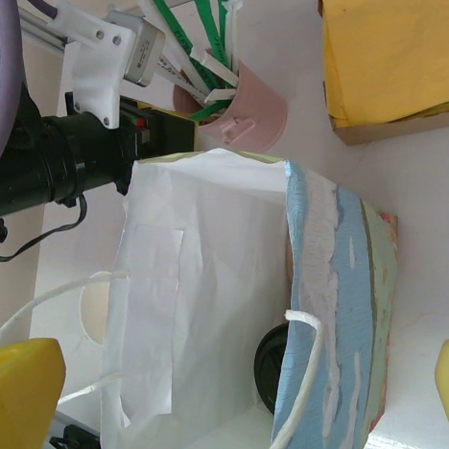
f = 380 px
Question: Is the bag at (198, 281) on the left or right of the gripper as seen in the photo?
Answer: Left

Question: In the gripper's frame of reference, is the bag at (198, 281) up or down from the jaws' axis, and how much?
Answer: 10.5 centimeters down

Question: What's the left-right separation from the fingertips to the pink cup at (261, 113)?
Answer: 1.4 centimeters to the right

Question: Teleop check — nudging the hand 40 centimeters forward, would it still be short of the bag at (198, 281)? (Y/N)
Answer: N

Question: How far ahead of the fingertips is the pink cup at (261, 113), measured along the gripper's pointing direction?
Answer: 37.7 centimeters

